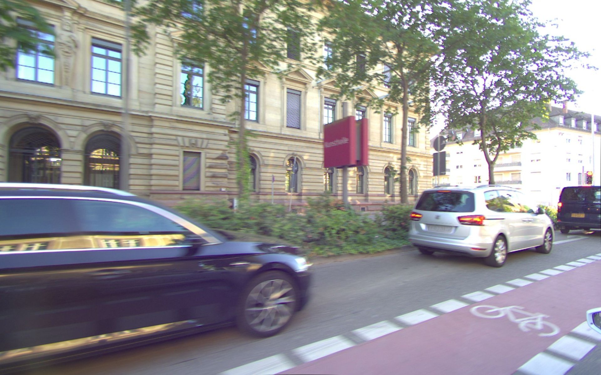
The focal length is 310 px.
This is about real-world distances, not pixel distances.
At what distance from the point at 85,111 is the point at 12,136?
4740 millimetres

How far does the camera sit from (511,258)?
23.6ft

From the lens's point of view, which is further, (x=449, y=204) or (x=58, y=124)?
(x=58, y=124)

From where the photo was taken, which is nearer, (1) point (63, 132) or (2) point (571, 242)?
(2) point (571, 242)

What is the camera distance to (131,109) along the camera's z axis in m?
15.8

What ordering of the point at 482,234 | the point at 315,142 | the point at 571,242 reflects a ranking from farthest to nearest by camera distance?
the point at 315,142
the point at 571,242
the point at 482,234

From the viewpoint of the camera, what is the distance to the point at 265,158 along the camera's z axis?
69.7ft

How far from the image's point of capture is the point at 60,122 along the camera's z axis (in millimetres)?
14499

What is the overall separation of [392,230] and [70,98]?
15.4m

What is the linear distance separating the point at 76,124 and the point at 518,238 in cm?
1814

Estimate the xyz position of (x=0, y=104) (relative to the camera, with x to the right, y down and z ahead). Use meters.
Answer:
(-13.08, -3.53, 13.32)

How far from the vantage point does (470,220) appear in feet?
20.4

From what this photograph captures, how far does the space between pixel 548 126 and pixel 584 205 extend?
132ft

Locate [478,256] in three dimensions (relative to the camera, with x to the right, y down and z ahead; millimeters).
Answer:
(4164, 1524, 7301)

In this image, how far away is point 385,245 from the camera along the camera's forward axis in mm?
7976

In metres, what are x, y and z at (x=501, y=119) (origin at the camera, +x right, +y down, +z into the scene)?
(10.43, -3.57, 16.21)

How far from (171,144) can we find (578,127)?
59.6 metres

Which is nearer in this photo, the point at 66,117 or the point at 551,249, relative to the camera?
the point at 551,249

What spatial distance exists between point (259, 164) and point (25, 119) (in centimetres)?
1206

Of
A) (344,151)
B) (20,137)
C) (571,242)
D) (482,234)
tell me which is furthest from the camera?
(20,137)

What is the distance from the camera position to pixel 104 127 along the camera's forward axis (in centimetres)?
1550

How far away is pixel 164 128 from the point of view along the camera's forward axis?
1670 centimetres

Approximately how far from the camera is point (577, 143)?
46.5 metres
